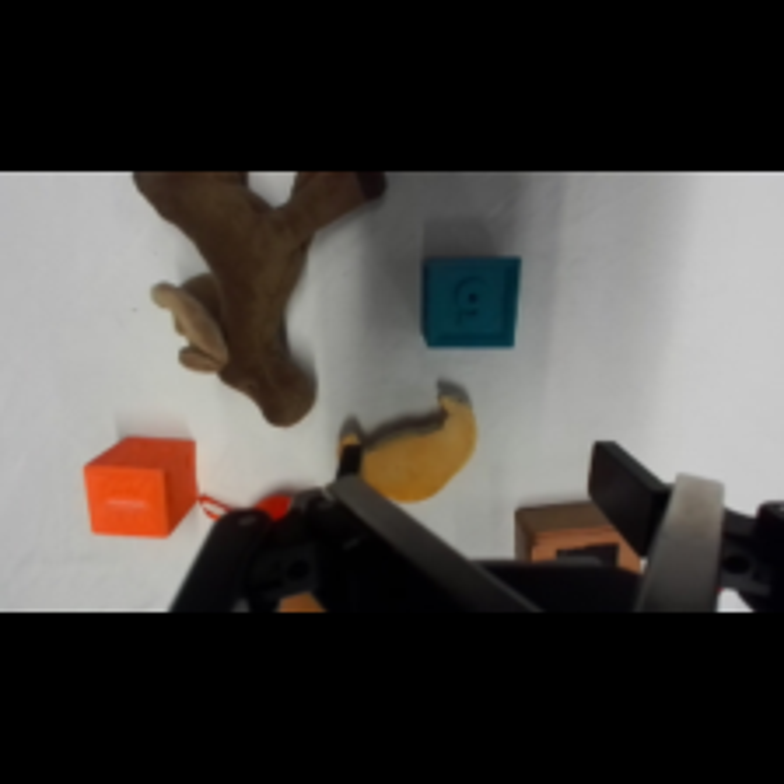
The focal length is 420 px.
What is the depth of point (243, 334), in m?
0.270
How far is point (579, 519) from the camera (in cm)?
33.6
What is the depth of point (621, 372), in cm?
32.8
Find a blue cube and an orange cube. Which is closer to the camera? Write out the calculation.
Blue cube: pixel (470, 302), depth ≈ 26.7 cm
Orange cube: pixel (141, 484), depth ≈ 29.6 cm
Depths: 26.7 < 29.6
Answer: blue cube
